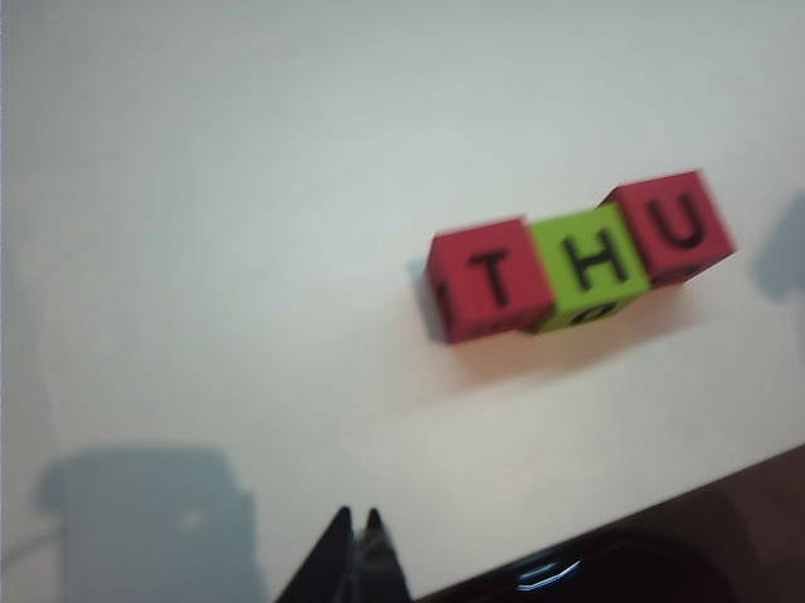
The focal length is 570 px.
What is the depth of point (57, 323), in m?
0.318
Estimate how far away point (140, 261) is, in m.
0.332
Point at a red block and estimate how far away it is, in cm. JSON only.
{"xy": [487, 277], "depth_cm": 28.9}
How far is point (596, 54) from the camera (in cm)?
39.9
